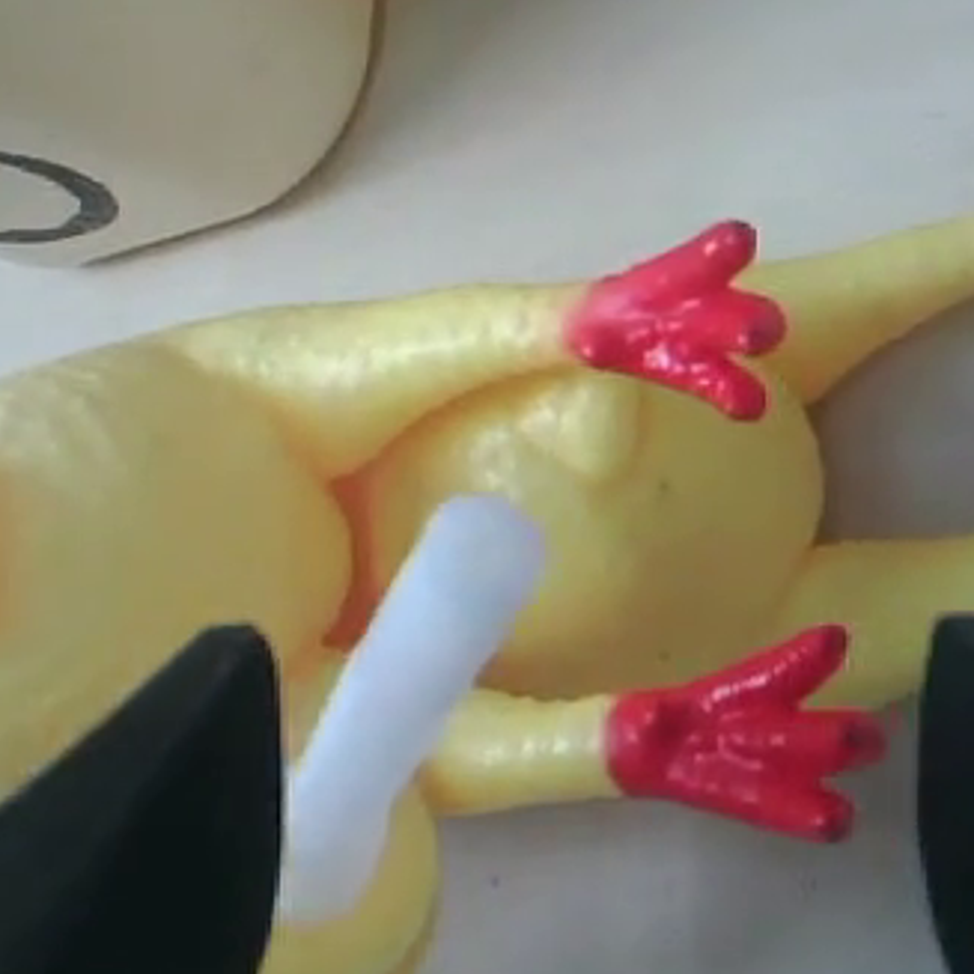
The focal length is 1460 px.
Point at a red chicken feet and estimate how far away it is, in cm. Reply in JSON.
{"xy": [728, 746], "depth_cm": 18.8}
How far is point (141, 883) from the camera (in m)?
0.088
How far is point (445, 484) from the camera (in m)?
0.245
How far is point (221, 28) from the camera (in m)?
0.358
